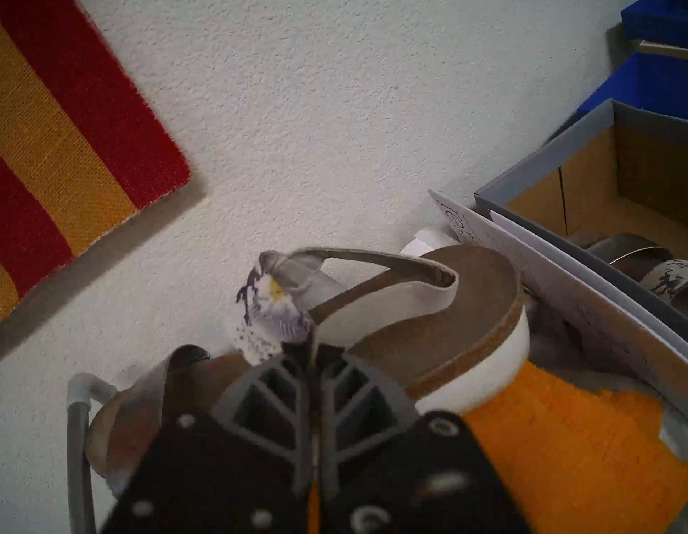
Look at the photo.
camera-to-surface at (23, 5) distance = 13.0 cm
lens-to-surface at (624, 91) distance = 37.2 cm
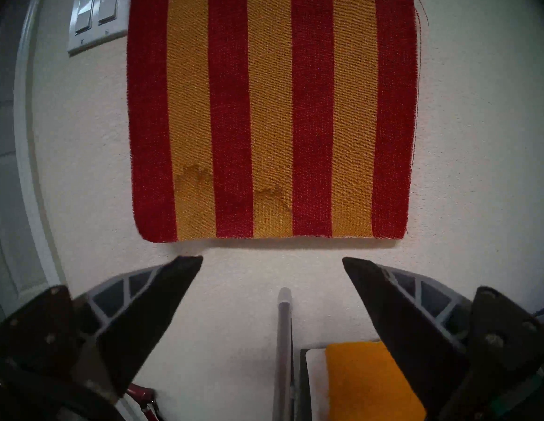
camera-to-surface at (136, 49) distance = 22.4 cm
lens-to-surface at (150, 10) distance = 21.6 cm
